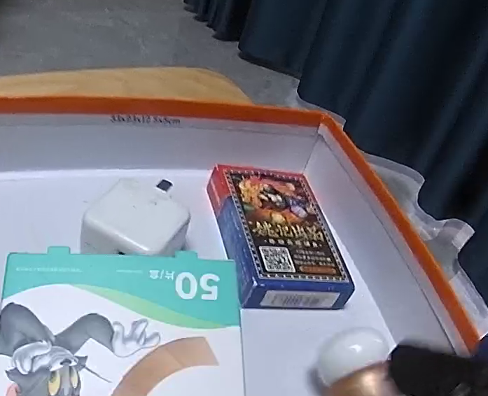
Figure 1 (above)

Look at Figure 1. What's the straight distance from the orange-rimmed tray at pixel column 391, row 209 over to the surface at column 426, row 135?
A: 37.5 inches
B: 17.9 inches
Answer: A
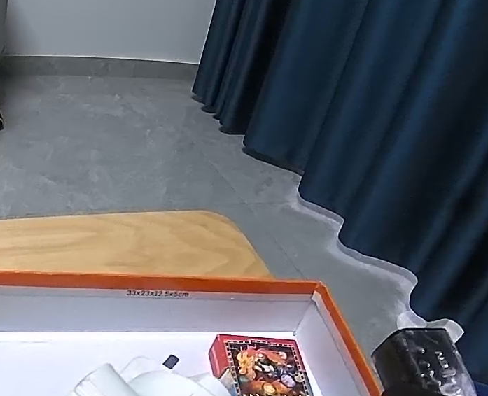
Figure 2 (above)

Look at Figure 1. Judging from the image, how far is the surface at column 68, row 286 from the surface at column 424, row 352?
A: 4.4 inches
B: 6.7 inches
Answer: A
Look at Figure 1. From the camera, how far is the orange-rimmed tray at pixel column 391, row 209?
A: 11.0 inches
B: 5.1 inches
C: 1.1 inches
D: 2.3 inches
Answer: A
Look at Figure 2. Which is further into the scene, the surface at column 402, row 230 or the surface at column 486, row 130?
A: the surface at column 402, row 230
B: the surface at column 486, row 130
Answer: A
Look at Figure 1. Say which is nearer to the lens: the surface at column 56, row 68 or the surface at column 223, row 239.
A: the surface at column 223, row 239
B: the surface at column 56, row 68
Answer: A
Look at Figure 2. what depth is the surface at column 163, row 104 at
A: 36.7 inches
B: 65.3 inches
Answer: B
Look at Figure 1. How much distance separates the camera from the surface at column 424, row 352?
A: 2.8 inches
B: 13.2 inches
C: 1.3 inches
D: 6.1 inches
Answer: D
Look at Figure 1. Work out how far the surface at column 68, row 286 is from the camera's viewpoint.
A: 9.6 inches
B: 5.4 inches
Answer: B
